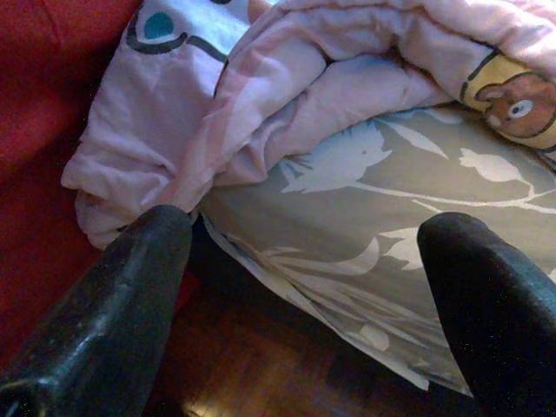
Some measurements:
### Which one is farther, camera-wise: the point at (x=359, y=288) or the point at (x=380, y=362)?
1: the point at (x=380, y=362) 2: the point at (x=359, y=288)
1

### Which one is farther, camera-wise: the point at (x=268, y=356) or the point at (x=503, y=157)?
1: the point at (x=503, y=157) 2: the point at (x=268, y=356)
2

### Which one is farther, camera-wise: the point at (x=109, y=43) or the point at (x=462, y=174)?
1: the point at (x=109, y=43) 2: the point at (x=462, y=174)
1

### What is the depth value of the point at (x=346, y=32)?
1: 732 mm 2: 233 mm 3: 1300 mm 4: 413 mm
2

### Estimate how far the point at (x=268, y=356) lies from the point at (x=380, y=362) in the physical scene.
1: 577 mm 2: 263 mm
2

